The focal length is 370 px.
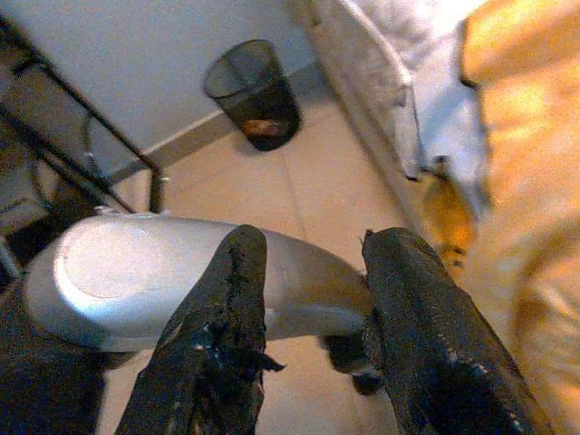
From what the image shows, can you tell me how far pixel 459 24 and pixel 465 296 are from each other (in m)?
0.29

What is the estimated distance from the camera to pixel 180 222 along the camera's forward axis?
284 mm

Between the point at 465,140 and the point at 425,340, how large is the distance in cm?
25.1

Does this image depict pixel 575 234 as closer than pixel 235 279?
No

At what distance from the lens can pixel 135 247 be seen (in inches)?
9.78

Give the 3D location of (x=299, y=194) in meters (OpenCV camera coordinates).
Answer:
(0.035, -0.060, 1.057)

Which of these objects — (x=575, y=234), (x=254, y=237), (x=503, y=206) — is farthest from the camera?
(x=503, y=206)

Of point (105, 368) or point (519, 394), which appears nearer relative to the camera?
point (519, 394)

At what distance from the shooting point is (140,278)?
9.30 inches

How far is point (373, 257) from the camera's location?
3.66 inches

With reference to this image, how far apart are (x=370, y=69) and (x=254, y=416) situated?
0.44m

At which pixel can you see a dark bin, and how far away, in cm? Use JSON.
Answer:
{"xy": [253, 91], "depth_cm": 110.4}

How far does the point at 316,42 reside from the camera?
808 mm

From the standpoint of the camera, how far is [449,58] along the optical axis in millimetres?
289

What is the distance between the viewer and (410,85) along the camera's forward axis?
33.9cm

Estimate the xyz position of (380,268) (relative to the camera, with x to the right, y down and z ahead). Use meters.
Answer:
(0.022, 0.013, 0.087)

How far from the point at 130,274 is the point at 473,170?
0.25 metres

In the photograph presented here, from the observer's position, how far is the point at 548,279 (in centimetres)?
17.9
